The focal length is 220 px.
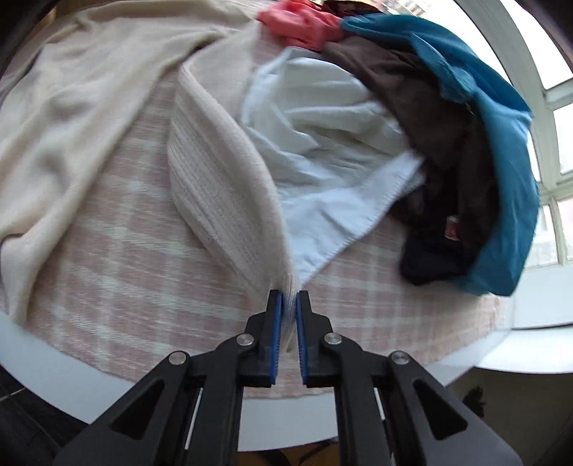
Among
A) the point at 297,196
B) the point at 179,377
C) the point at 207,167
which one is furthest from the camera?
the point at 297,196

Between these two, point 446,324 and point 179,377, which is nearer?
point 179,377

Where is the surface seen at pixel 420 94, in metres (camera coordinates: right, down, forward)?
(0.150, -0.163, 0.175)

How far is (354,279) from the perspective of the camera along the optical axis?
0.621 feet

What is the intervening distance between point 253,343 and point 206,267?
0.086 meters

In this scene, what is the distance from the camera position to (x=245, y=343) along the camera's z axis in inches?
2.88

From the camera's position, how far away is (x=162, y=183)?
0.462 feet

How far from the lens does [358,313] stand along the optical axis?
7.29 inches

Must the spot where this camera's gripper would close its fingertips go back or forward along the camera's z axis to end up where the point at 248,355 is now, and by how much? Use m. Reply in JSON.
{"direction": "back", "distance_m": 0.059}

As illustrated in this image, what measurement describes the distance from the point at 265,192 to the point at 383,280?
159mm

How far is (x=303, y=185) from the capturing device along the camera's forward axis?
0.166 meters

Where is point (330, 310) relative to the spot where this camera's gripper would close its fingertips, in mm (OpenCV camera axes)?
(35, 23, 46)

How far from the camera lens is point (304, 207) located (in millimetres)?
163

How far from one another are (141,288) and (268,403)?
13.4 cm

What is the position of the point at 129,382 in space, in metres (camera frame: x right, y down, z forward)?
(-0.118, 0.107, 0.106)

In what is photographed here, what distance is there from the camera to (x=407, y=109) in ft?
0.586

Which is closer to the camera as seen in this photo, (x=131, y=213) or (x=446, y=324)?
(x=131, y=213)

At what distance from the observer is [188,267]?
140 mm

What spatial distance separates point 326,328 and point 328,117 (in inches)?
6.07

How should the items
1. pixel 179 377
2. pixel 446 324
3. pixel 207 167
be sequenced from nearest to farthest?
pixel 179 377 → pixel 207 167 → pixel 446 324

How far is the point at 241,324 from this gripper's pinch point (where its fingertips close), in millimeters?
45

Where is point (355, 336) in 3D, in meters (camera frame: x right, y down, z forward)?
(0.062, 0.088, 0.180)

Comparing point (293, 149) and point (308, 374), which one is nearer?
point (308, 374)

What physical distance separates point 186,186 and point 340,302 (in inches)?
5.87

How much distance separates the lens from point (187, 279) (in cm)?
13.8

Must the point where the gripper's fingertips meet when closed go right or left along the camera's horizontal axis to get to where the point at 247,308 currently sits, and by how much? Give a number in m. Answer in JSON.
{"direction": "left", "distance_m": 0.030}
